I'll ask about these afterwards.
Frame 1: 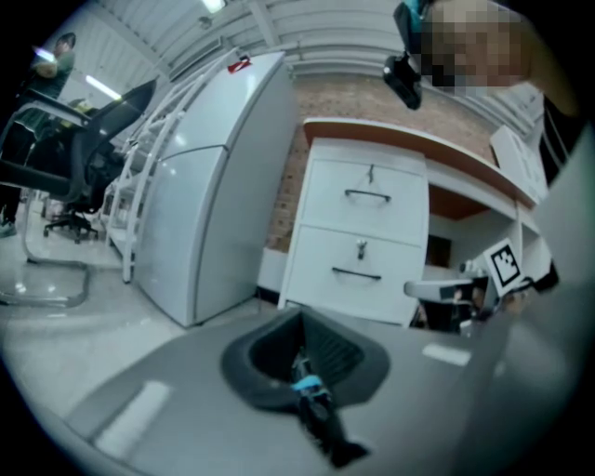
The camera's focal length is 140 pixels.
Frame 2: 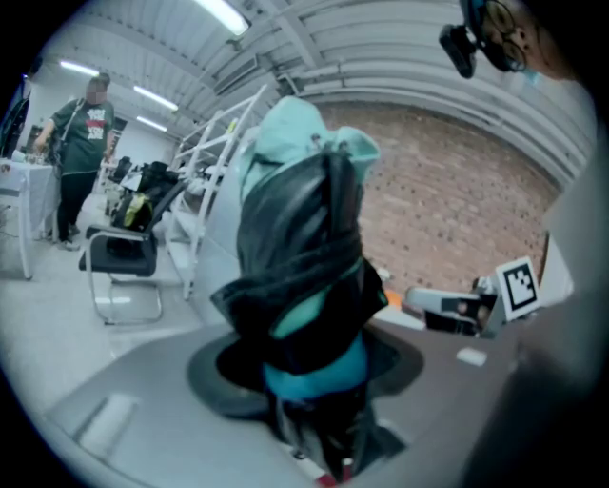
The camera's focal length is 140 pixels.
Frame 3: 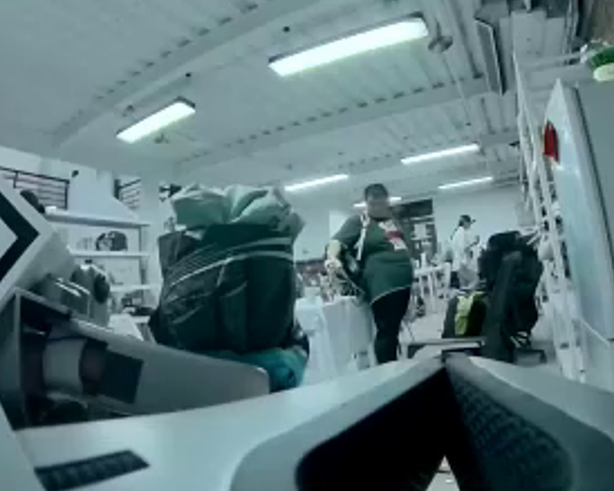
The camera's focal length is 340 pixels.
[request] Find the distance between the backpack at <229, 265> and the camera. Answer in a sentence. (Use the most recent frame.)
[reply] The distance from the camera to the backpack at <229, 265> comes out to 195 mm.
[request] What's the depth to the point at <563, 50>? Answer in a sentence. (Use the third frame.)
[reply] The depth of the point at <563, 50> is 1860 mm.
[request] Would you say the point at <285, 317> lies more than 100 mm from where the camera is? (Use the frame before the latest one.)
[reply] No
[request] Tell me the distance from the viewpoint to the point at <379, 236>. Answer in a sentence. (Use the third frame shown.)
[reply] The depth of the point at <379, 236> is 2583 mm.
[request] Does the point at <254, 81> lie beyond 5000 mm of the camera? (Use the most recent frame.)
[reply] No
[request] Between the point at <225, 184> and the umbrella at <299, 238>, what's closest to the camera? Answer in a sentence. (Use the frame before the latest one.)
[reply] Looking at the point at <225, 184> and the umbrella at <299, 238>, the camera sits closer to the umbrella at <299, 238>.
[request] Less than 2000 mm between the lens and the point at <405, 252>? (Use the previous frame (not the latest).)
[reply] Yes
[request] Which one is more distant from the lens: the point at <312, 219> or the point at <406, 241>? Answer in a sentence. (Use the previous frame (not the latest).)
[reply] From the camera's viewpoint, the farther of the point at <312, 219> and the point at <406, 241> is the point at <406, 241>.
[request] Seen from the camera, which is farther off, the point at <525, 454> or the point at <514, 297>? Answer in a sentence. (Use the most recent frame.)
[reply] Of the point at <525, 454> and the point at <514, 297>, the more distant from the viewpoint is the point at <514, 297>.
